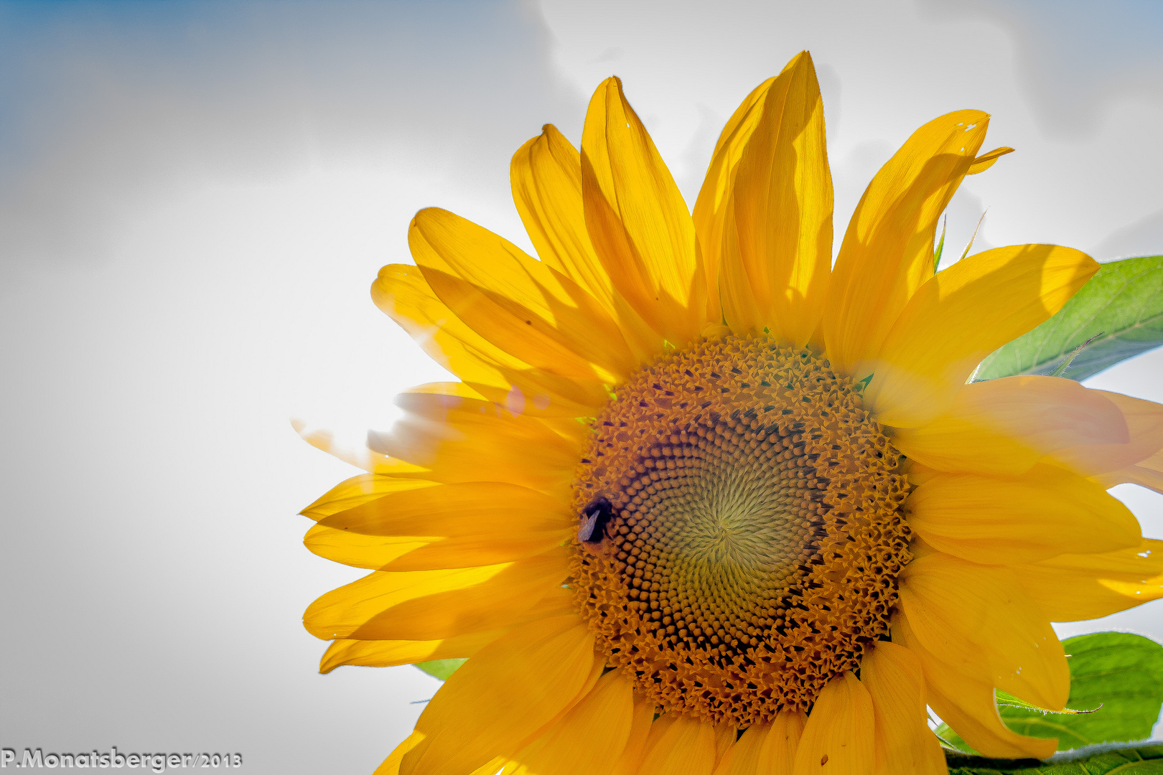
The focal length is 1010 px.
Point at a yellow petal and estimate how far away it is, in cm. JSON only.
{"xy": [780, 216], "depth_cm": 26.9}
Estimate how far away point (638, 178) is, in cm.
28.4
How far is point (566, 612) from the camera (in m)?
0.328
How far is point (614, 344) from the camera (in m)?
0.315
